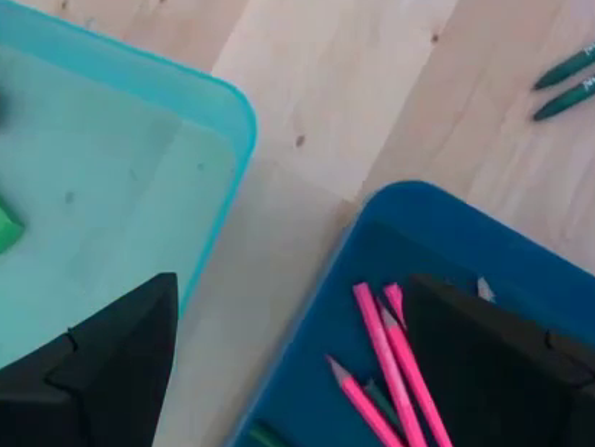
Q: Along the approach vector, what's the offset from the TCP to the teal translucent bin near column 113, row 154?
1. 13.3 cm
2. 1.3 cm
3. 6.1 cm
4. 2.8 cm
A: 1.
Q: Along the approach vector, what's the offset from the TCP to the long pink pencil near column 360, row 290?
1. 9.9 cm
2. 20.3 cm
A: 1.
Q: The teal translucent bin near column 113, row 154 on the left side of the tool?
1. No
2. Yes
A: 2.
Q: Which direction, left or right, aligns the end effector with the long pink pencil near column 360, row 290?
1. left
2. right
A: 2.
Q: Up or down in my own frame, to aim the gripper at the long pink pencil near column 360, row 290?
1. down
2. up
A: 1.
